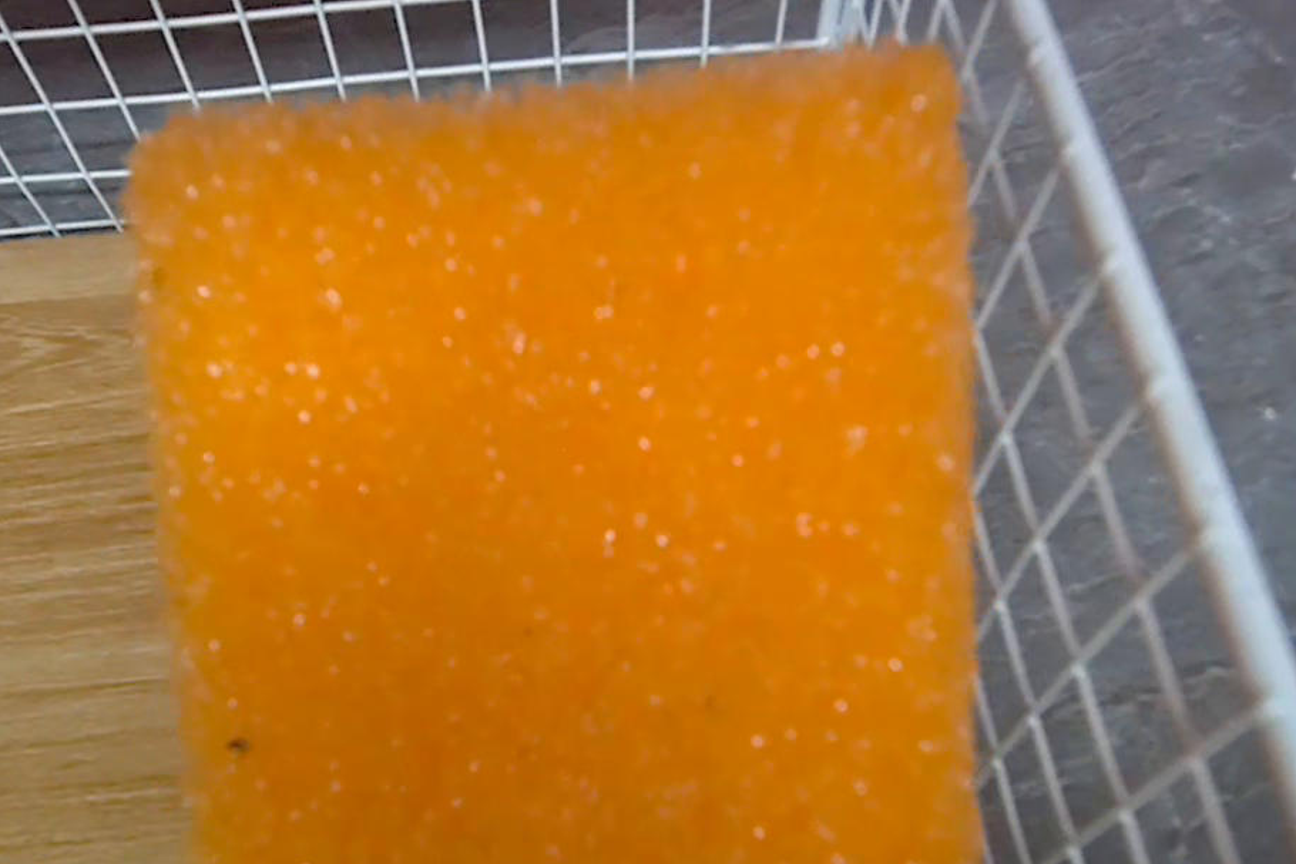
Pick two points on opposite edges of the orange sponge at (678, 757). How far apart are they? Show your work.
Actual span ≈ 6.0 cm
Edge pixels: (188, 786), (974, 741)
Span in the image = √((974 - 188)² + (786 - 741)²) = 787 px
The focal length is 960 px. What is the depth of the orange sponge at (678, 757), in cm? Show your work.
Depth = focal length · actual span / span in the image = 960 · 6.0 / 787 = 7.3 cm
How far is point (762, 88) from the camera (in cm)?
6.9
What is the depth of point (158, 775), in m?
0.140
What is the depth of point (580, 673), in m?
0.072
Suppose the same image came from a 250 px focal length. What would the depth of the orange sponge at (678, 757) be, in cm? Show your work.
Depth = focal length · actual span / span in the image = 250 · 6.0 / 787 = 1.9 cm
